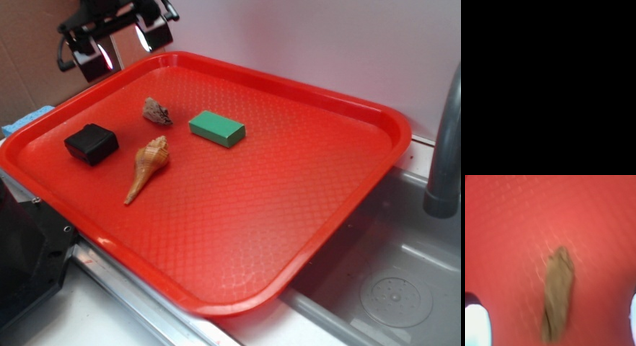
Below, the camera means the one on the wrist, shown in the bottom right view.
Prompt: How far is the chip seen at column 559, row 293 from where the picture was taken?
A) 25.9cm
B) 13.6cm
Response: B

Prompt: Longest side of the chip seen at column 559, row 293 — how long?
A) 2.2cm
B) 6.9cm
C) 1.2cm
D) 3.9cm
Response: B

